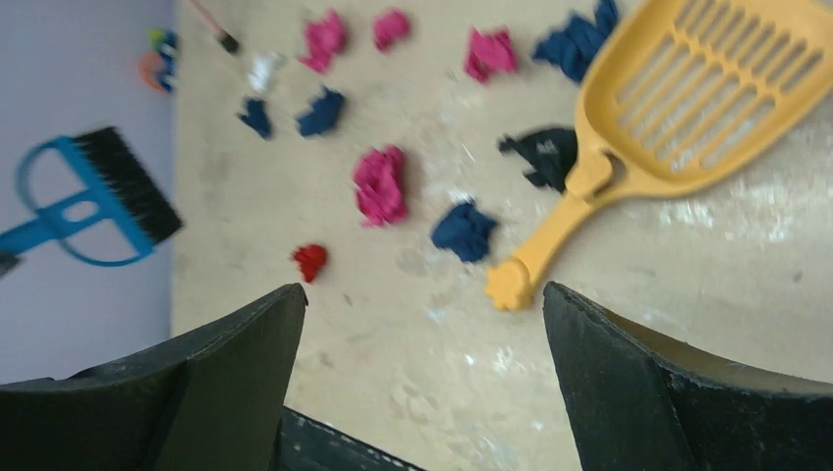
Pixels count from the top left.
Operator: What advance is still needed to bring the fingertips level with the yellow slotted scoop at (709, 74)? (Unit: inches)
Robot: 6.1 in ahead.
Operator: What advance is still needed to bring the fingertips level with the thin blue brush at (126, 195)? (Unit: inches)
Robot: 6.9 in ahead.
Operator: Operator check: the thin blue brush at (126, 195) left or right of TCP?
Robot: The thin blue brush at (126, 195)? left.
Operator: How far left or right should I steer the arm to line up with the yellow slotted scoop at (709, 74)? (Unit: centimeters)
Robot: About 16.7 cm to the right, I think.
